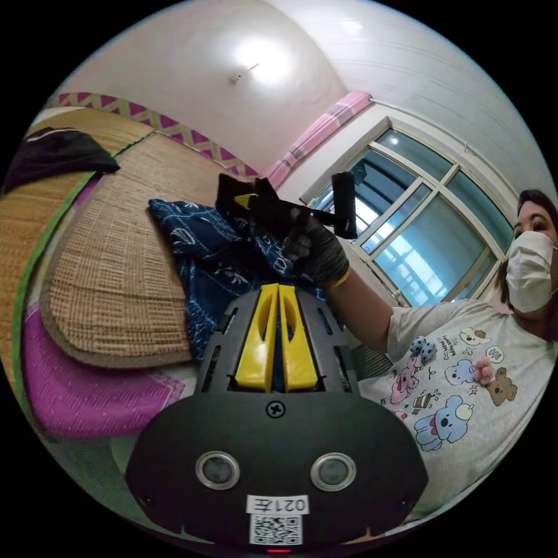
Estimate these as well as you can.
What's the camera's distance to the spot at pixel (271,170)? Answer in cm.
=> I'd say 171 centimeters.
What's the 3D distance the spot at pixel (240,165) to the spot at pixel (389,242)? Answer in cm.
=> I'd say 186 centimeters.
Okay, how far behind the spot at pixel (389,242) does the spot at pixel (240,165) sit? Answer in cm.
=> That's about 34 centimeters.
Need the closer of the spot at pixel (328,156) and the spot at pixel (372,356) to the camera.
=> The spot at pixel (372,356).
